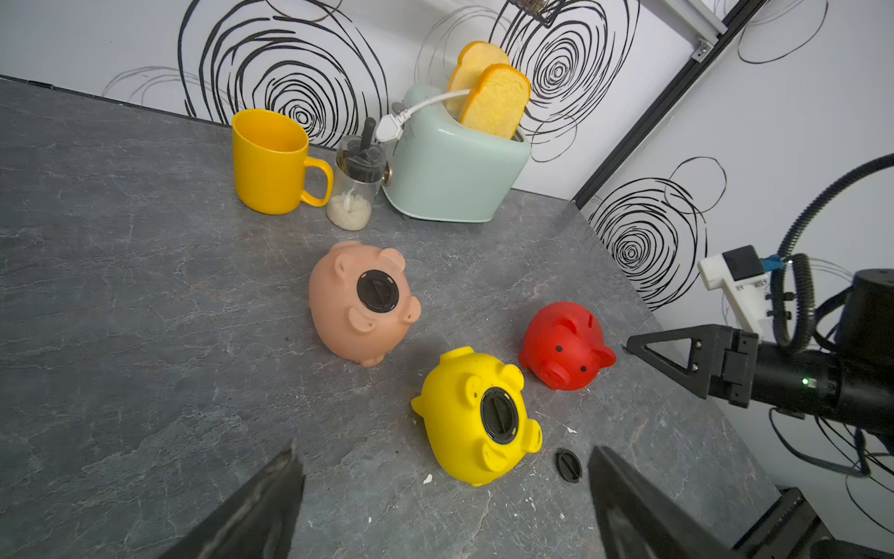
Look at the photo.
- lateral gap from the gripper to the pale pink piggy bank at pixel (364,307) (centimeters): left: 7
- lateral gap from the gripper to the red piggy bank at pixel (566,354) (centimeters): right: 15
- lateral gap from the gripper to the yellow piggy bank at pixel (482,432) (centimeters): right: 3
- remaining TCP advance to the red piggy bank at pixel (566,354) (centimeters): 25
- forward distance from the gripper tips along the approach axis to the pale pink piggy bank at pixel (364,307) (centimeters): 19
